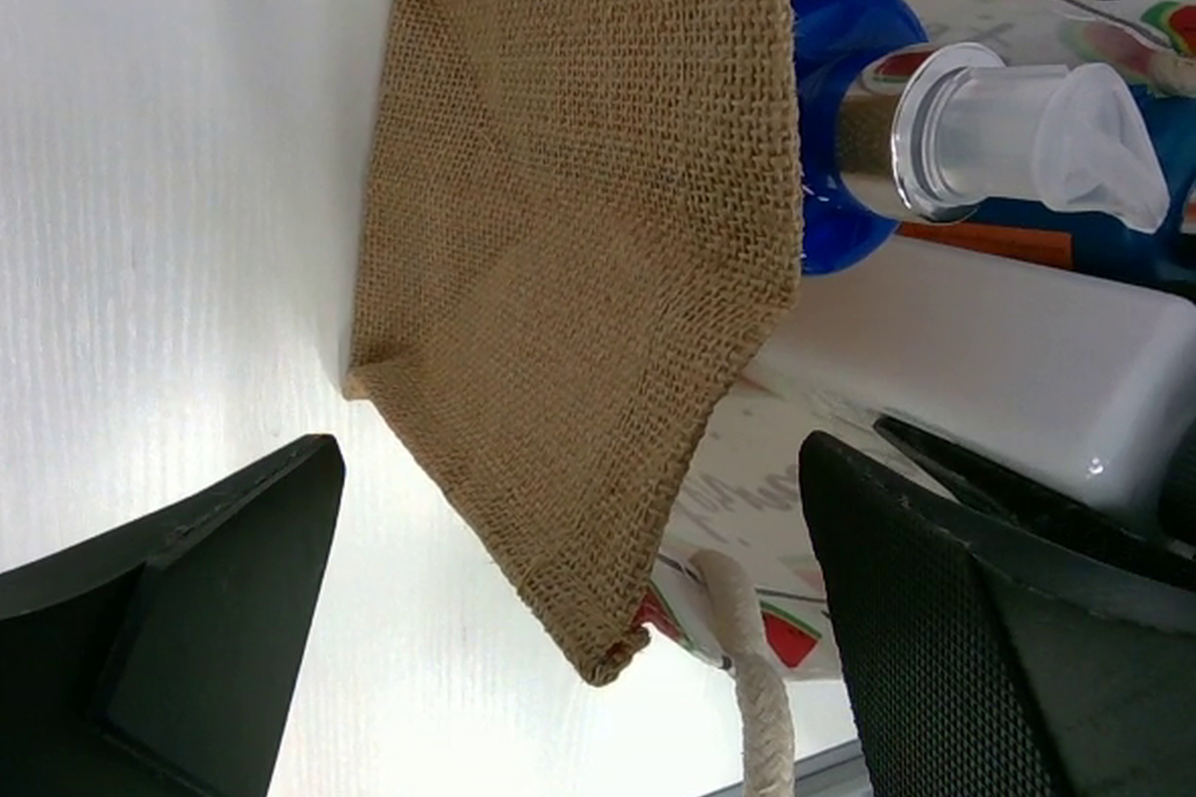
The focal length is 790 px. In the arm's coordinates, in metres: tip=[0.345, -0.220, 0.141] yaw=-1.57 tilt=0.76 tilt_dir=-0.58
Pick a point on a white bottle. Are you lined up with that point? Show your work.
White bottle: at (1055, 372)
Going straight down, the gripper lands at: (562, 453)
Gap right in the picture ~ 0.113 m
Gap up in the picture ~ 0.007 m
Picture right, in the arm's axes = (cos(yaw), sin(yaw)) = (cos(-1.57), sin(-1.57)) = (0.001, -1.000)
Picture up, in the arm's axes = (-sin(yaw), cos(yaw)) = (1.000, 0.001)
Move = gap right * picture right + gap up * picture up = 0.113 * (0.001, -1.000) + 0.007 * (1.000, 0.001) = (0.007, -0.113) m
Target = tip + move = (0.345, -0.220) + (0.007, -0.113) = (0.352, -0.333) m
Length of the move = sqrt(0.007**2 + (-0.113)**2) = 0.113 m
Lined up (within 0.02 m)? 0.113 >= 0.02, so no
